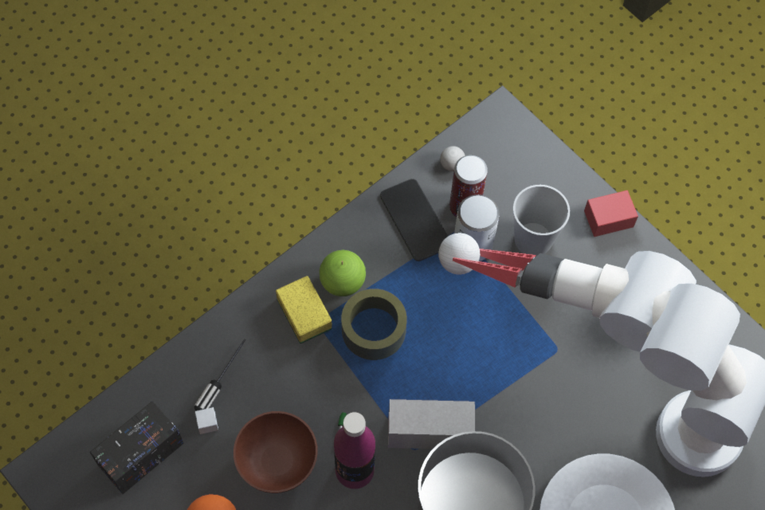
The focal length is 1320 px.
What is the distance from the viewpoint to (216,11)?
11.111 feet

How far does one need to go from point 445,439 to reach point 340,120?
145.4cm

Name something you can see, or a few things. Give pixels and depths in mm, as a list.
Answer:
- block (610, 213): 2172 mm
- bowl (275, 452): 2026 mm

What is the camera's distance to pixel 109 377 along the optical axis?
2955 millimetres

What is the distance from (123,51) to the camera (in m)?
3.330

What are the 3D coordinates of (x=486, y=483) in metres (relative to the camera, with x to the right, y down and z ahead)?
(0.159, 0.349, 2.011)

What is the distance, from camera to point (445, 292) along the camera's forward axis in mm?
2150

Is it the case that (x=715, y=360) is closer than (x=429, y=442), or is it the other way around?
(x=715, y=360)

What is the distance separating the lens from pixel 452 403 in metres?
1.992

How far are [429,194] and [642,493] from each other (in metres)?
0.608

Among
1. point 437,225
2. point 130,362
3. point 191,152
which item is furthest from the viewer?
point 191,152

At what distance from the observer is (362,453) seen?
187.2 centimetres

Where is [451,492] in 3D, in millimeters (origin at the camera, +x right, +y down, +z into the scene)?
(105, 361, 2004)

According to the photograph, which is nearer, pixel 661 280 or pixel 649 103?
pixel 661 280

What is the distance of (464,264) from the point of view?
190.4 cm

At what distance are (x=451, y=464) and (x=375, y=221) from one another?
0.435 m

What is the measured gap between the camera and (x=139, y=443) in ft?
6.425

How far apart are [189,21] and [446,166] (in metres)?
1.373
